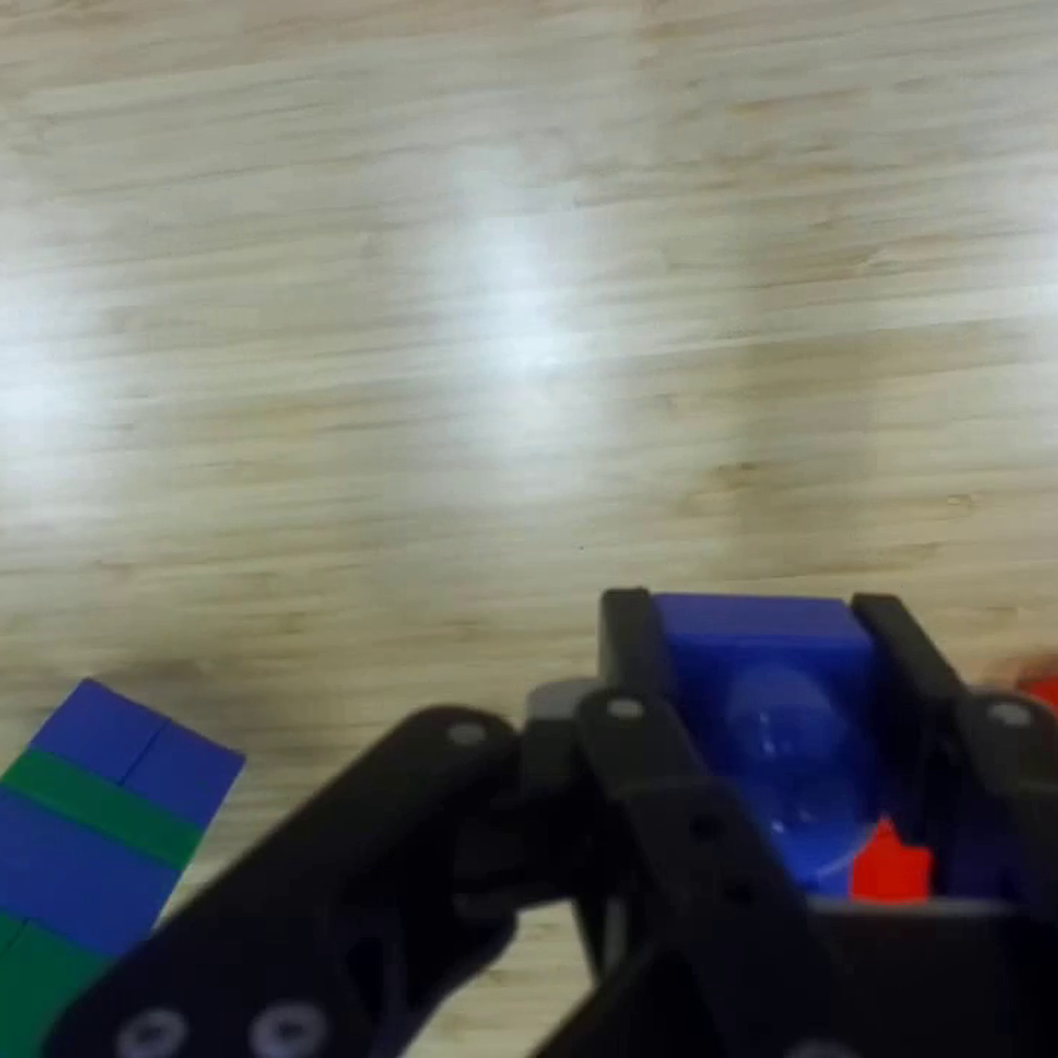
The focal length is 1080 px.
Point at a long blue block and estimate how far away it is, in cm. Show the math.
Pixel: (182, 776)
Edge pixels: (147, 752), (226, 794)
Apparent span = √((226 − 147)² + (794 − 752)²) = 89 px
Actual span ≈ 3.0 cm
Depth = focal length × actual span / apparent span = 1080 × 3.0 / 89 = 36.4 cm
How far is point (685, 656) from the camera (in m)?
0.145
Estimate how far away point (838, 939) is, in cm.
9.1
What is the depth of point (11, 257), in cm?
30.7
